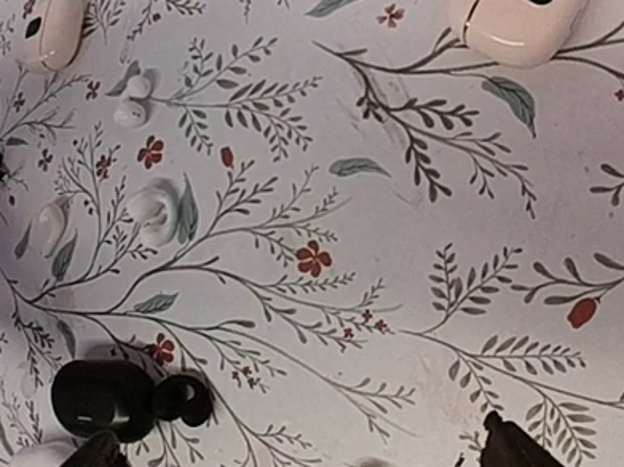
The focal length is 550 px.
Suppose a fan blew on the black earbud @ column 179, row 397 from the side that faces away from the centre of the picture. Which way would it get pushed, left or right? right
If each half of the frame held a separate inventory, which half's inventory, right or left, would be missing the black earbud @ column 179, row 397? right
